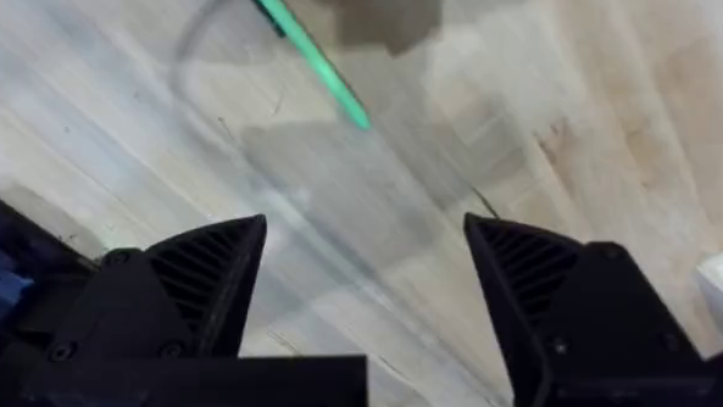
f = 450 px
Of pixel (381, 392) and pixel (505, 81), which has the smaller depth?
pixel (505, 81)
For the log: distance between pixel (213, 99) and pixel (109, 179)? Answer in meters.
approx. 0.100 metres
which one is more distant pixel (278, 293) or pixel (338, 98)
pixel (278, 293)
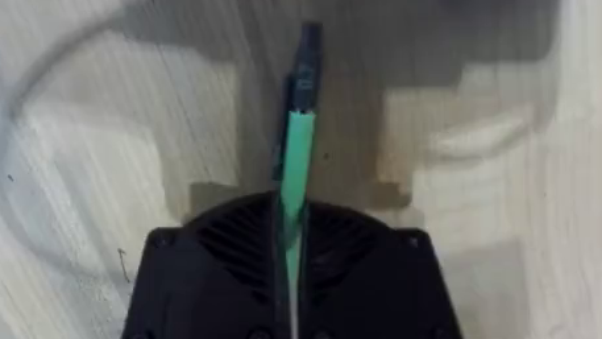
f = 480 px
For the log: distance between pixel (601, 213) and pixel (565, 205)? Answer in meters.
approx. 0.018 metres
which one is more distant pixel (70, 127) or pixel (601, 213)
pixel (601, 213)
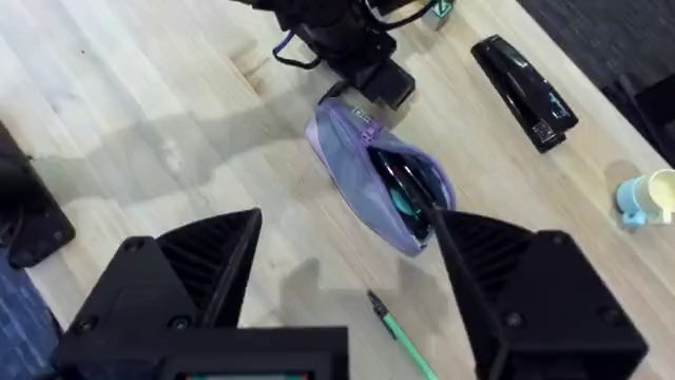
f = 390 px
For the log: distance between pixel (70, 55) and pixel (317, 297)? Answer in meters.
approx. 0.472 metres
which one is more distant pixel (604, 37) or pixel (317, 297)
pixel (604, 37)
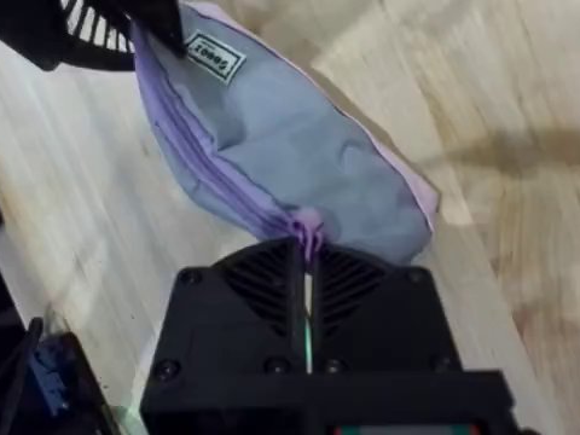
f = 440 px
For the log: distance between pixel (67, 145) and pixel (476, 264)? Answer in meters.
approx. 0.346 metres
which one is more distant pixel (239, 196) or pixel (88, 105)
pixel (88, 105)
